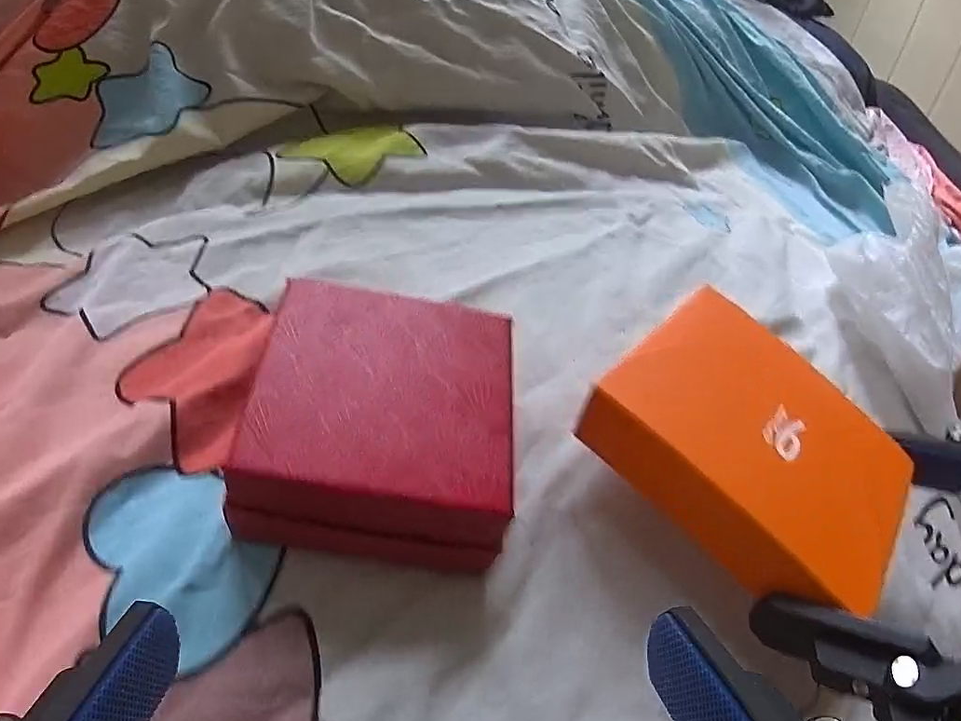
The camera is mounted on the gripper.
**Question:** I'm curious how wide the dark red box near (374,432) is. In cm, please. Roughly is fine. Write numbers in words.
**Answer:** Six centimetres

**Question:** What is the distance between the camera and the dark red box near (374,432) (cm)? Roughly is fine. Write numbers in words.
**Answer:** Thirteen centimetres

